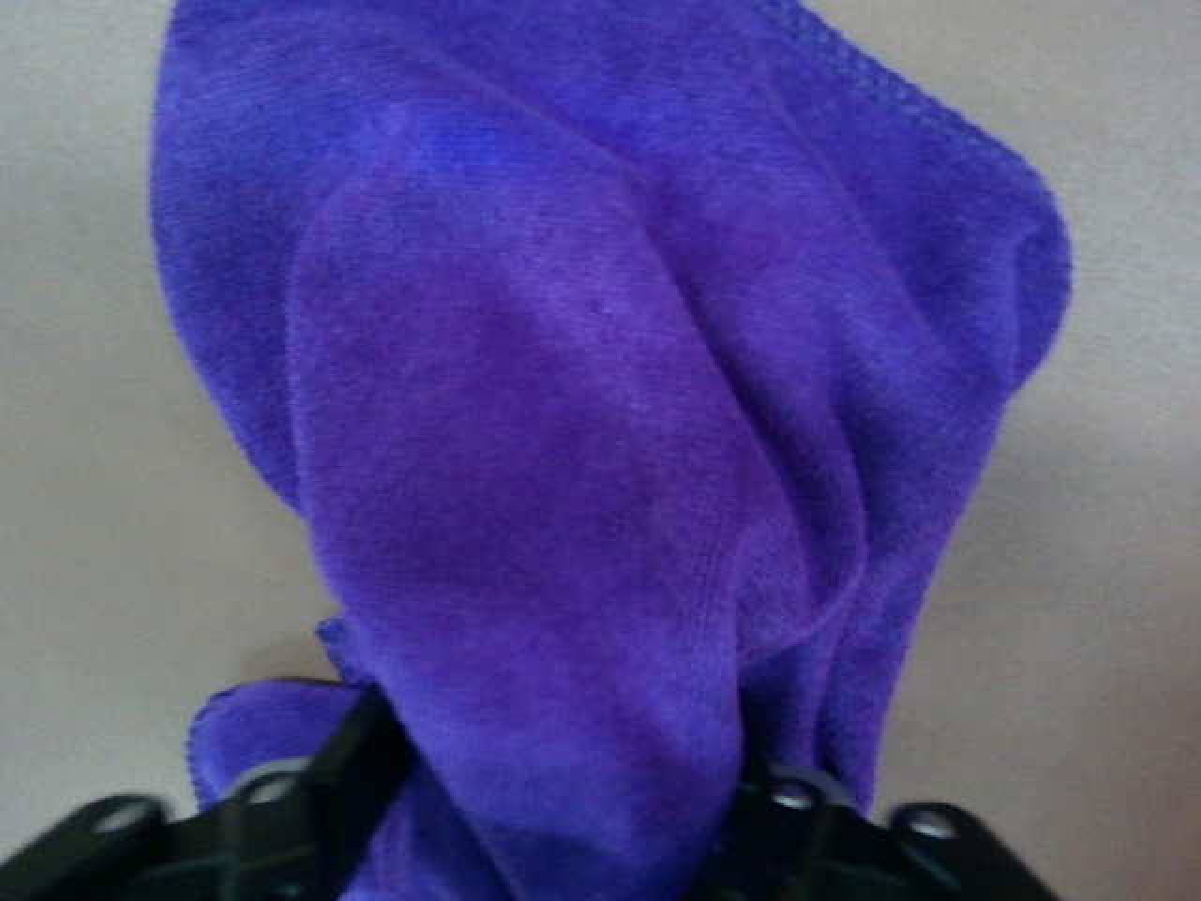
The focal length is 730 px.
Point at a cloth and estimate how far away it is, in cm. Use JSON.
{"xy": [603, 412], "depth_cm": 11.2}
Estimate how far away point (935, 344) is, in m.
0.122
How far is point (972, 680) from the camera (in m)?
0.150
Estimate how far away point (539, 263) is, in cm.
11.1
